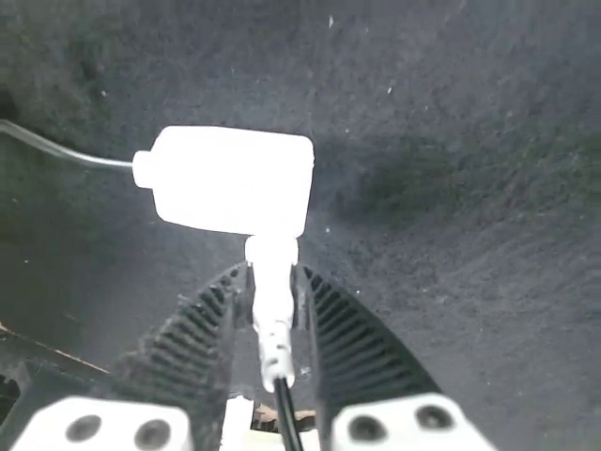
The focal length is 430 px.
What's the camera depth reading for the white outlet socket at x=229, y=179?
around 13.0cm
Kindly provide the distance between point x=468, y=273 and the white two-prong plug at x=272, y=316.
around 8.9cm
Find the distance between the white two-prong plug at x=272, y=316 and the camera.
around 12.1cm
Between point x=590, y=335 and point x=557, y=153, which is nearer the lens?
point x=557, y=153
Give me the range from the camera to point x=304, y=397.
around 23.6cm
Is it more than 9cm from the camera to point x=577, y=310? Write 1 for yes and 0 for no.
1
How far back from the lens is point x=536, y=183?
around 14.0cm
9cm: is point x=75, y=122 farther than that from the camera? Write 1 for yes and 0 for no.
1
